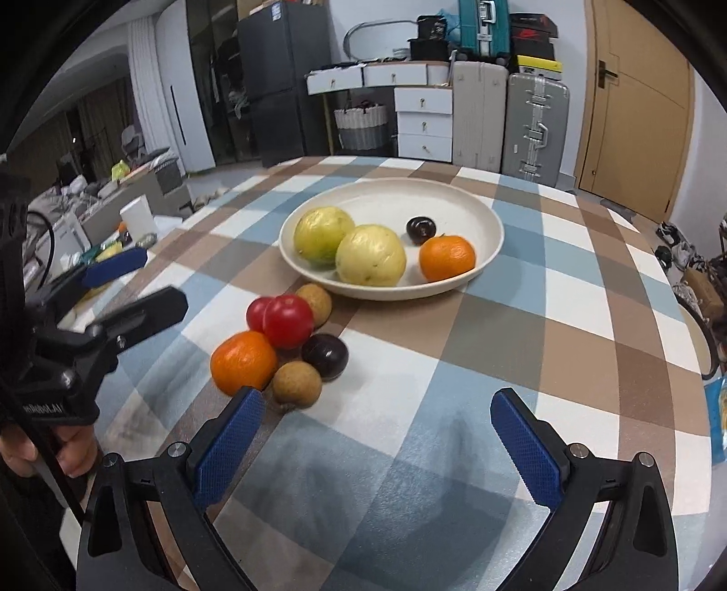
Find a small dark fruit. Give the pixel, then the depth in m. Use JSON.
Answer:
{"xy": [420, 229], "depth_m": 0.221}

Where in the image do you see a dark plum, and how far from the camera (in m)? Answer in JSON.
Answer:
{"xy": [325, 356], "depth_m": 0.147}

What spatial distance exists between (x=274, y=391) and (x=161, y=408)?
0.10 meters

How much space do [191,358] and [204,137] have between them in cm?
285.0

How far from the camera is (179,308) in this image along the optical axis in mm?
107

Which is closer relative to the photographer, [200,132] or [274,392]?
[274,392]

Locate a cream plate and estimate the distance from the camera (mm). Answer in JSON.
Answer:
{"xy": [482, 214], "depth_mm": 241}

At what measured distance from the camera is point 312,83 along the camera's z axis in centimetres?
128.4

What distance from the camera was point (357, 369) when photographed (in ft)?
0.53

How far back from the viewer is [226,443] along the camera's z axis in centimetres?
7.3

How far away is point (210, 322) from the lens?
7.82 inches

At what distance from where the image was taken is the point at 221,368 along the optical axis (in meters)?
0.13

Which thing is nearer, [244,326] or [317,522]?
[317,522]

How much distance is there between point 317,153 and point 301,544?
84.40 inches

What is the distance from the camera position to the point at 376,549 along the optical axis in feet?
0.30

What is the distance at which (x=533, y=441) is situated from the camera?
7.0 cm

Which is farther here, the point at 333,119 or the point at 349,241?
the point at 333,119

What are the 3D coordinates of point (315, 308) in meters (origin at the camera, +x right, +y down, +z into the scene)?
(-0.039, -0.004, 0.171)

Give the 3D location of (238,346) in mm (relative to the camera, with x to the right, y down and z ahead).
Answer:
(-73, 17, 134)

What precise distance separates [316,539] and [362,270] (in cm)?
15.0
